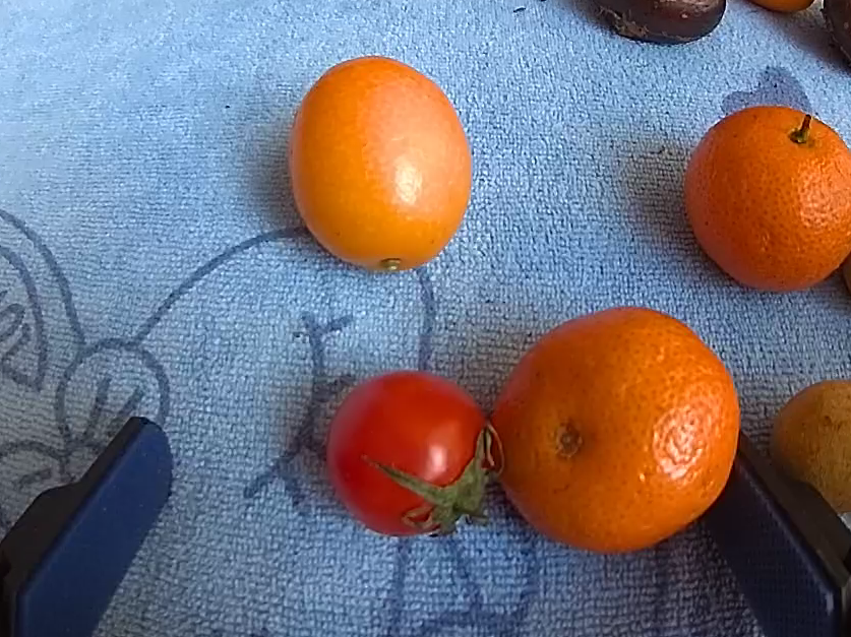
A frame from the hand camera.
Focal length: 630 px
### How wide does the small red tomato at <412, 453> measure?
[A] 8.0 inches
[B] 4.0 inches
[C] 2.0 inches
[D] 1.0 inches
[D]

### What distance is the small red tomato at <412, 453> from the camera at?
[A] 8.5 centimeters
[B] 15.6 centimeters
[A]

